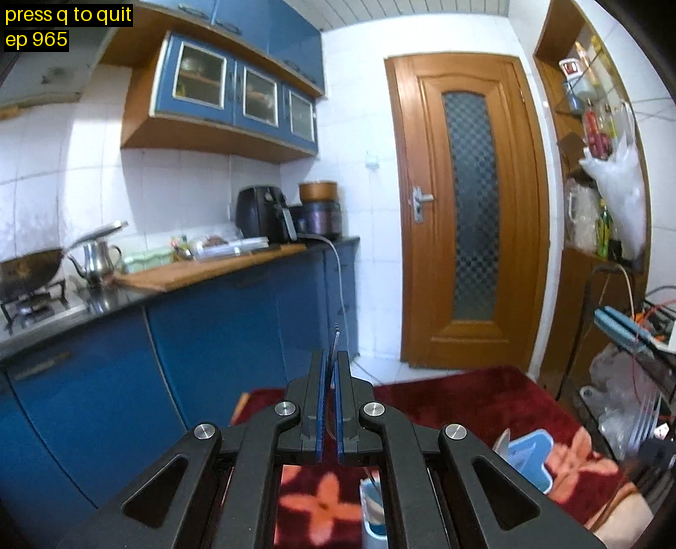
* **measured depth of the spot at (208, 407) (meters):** 0.62
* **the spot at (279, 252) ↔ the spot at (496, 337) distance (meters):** 1.26
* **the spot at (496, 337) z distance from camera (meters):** 1.27
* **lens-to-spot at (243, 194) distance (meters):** 1.09
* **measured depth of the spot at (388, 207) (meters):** 1.40
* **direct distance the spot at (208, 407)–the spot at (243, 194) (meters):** 0.90
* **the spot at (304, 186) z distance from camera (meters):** 1.34
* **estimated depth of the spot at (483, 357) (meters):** 1.31
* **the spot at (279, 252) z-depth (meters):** 0.84
